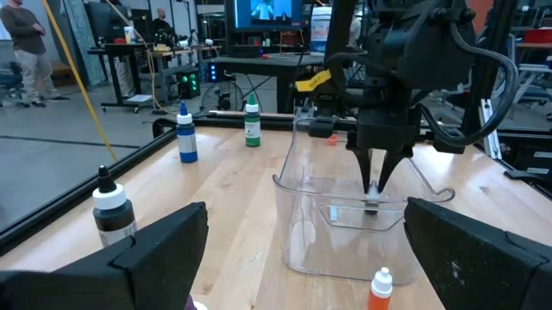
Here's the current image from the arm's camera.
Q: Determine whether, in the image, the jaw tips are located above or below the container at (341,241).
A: Above
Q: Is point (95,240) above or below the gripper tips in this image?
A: Below
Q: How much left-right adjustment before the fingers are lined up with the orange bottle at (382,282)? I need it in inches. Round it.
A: Right: 3 in
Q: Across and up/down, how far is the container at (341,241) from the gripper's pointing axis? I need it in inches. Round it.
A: Right: 2 in, down: 5 in
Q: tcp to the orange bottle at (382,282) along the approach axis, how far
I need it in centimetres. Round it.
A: 9 cm
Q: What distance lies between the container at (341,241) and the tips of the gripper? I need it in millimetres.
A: 191 mm
